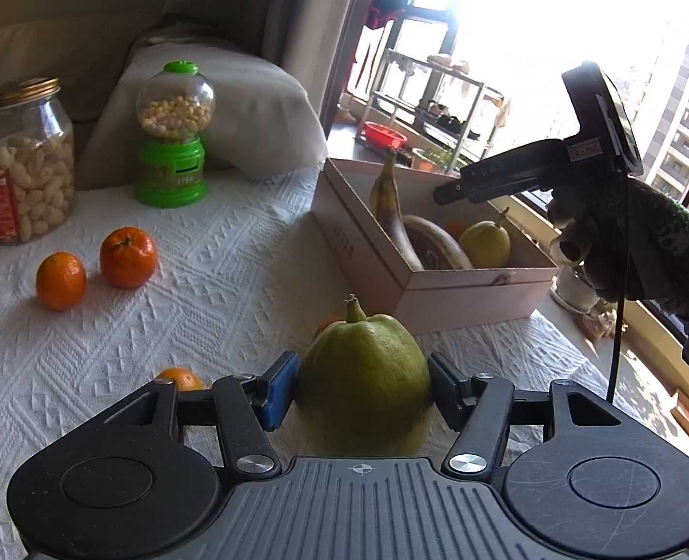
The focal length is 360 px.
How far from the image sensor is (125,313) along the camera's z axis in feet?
0.749

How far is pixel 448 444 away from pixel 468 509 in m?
0.190

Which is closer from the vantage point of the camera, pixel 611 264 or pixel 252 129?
pixel 611 264

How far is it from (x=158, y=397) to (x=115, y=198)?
0.346m

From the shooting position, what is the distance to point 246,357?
0.234 m

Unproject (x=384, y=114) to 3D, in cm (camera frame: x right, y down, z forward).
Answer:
(34.3, -146.2, 294.3)

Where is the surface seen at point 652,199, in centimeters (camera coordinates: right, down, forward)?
(21.4, -5.5, 17.9)

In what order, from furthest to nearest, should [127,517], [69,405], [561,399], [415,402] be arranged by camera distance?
[69,405], [415,402], [561,399], [127,517]

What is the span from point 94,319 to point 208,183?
0.781ft

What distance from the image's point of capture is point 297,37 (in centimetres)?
51.9

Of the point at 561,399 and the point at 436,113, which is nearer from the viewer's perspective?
the point at 561,399

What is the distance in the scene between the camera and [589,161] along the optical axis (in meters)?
0.200

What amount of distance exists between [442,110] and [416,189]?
6.488ft

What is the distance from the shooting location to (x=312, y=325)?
0.275 metres

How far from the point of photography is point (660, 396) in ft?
3.783

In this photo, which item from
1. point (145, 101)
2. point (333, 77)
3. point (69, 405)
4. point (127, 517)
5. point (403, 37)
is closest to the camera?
point (127, 517)

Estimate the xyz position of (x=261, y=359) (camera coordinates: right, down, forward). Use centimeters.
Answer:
(-5.6, 5.4, 23.6)

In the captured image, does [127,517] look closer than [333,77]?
Yes

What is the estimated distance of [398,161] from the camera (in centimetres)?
250.2

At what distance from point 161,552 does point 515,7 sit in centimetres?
302.2

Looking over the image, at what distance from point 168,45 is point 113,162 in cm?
32.9

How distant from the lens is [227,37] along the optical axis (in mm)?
764

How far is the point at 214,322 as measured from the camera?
24.8 centimetres
